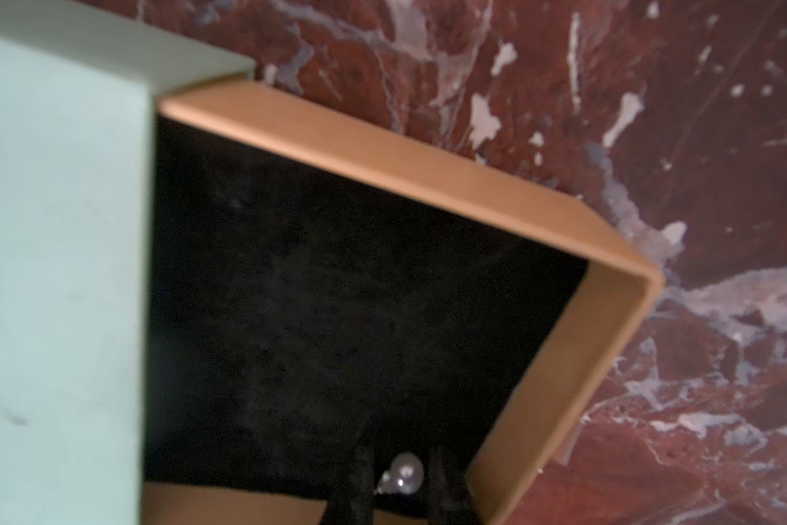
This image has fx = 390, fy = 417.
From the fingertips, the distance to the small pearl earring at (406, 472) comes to 3 millimeters.
